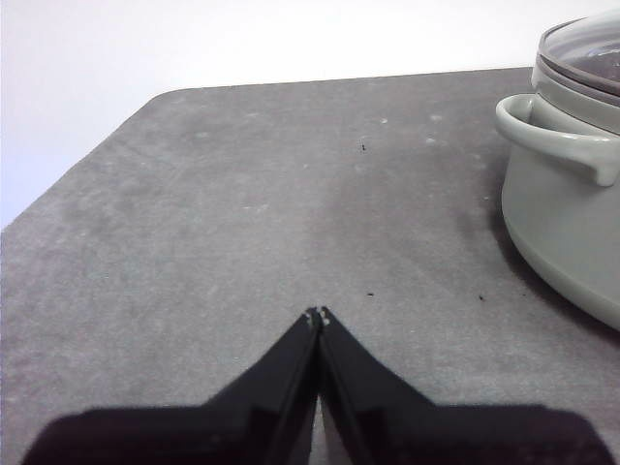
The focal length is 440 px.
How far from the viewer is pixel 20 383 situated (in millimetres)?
270

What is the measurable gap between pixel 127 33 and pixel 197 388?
0.665 m

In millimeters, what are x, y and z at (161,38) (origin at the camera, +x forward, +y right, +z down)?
(725, -256, -320)

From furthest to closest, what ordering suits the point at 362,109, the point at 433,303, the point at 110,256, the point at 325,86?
the point at 325,86 > the point at 362,109 > the point at 110,256 > the point at 433,303

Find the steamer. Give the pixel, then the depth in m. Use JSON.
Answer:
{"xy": [567, 203], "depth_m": 0.243}

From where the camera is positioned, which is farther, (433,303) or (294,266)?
(294,266)

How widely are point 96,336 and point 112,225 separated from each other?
147 millimetres

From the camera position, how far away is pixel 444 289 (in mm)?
305

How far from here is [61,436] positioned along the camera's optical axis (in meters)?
0.053

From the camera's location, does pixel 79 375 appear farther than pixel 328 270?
No

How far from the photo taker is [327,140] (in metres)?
0.534

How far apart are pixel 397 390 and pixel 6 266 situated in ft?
1.316

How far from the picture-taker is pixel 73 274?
14.04 inches

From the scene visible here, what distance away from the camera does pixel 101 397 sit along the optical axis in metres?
0.257

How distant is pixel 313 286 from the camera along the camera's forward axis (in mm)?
320

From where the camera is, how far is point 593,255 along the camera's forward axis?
23.8 cm

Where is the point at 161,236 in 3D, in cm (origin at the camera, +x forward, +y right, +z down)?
(39.1, -13.8, 0.3)

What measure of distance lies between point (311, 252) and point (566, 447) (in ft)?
0.995
